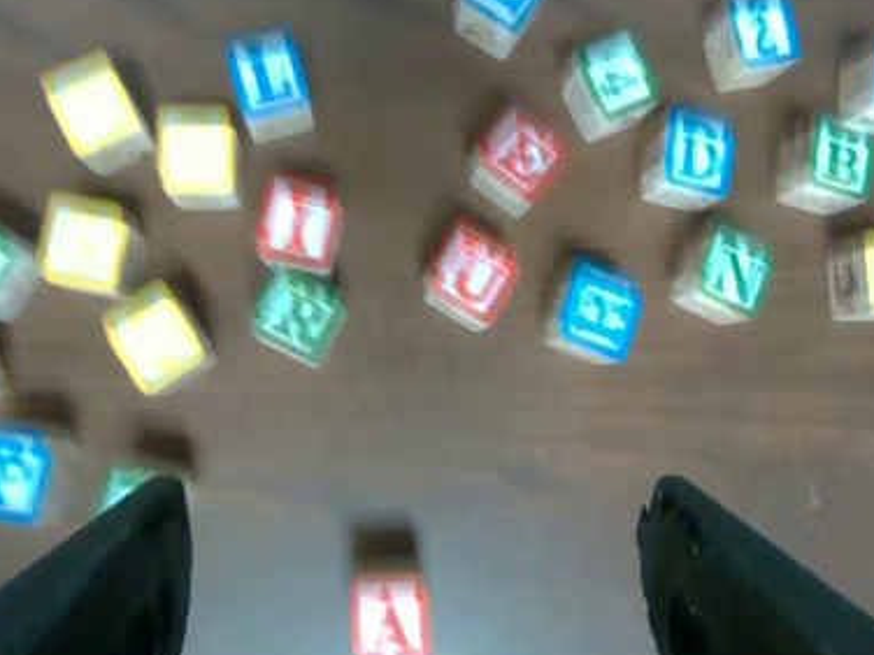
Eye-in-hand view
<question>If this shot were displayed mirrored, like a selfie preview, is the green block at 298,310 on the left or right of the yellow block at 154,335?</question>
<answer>left</answer>
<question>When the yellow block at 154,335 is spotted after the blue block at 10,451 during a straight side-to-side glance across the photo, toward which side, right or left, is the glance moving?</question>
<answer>right</answer>
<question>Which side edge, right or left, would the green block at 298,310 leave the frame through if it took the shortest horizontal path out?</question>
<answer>left</answer>
